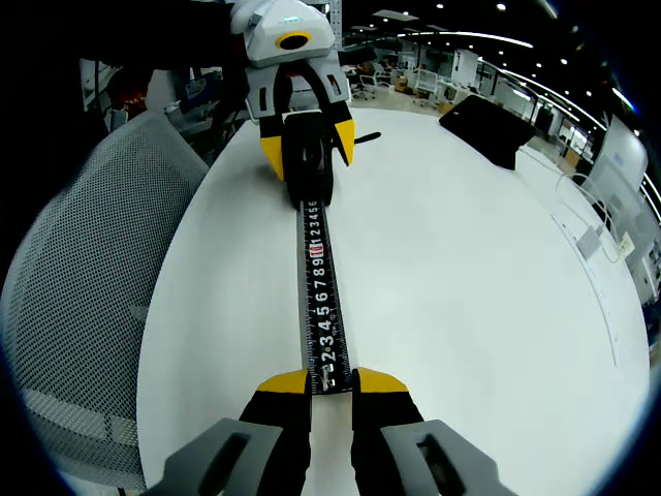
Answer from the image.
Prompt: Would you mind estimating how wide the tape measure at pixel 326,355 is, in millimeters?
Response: Approximately 23 mm

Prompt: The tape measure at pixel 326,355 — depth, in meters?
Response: Approximately 0.119 m

